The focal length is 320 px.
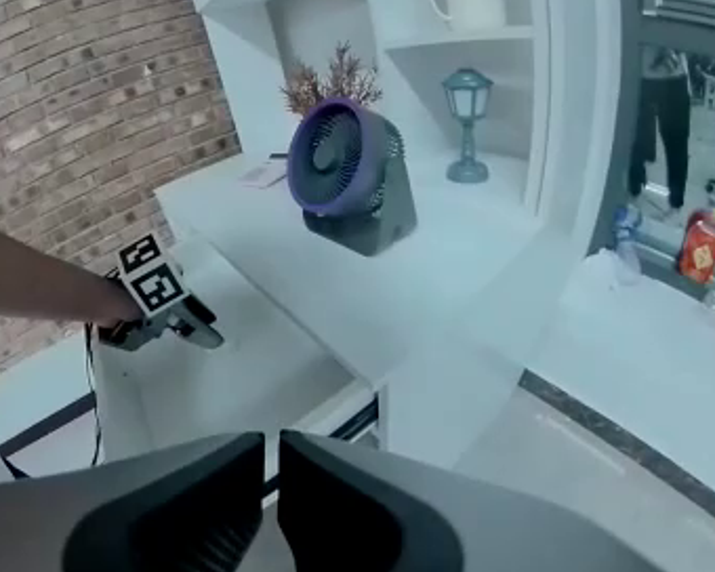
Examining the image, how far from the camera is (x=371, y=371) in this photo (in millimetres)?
292

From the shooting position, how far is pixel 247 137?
101.8 cm

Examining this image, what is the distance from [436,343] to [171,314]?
12.95 inches

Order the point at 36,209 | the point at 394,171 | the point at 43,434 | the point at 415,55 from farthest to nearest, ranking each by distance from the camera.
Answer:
the point at 43,434
the point at 36,209
the point at 415,55
the point at 394,171

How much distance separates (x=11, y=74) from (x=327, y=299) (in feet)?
3.834

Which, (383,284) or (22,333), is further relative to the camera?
(22,333)

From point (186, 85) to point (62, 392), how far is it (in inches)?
53.51

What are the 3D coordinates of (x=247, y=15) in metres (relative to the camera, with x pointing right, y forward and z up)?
(-0.319, 0.827, 0.918)

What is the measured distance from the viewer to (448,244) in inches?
16.84

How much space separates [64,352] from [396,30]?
1.482 metres

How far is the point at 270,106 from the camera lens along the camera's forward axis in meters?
1.029

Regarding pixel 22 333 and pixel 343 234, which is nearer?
pixel 343 234

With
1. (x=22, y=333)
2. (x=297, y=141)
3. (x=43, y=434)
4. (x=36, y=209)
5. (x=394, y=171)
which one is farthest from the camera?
(x=43, y=434)

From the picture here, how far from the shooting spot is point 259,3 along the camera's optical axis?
0.834 metres

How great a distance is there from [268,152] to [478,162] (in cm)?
70.5

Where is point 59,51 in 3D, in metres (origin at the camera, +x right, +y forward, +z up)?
(-0.862, 0.557, 0.746)

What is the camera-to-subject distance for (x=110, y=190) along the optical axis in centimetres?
85.5

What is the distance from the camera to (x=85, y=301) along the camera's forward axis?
0.275 metres

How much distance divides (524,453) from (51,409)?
5.893 feet

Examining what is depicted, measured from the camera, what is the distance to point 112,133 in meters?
0.787

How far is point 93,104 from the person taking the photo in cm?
70.5

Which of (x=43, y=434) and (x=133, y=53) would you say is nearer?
(x=133, y=53)

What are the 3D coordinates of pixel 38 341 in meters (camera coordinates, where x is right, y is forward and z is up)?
(-1.197, 0.822, -0.230)
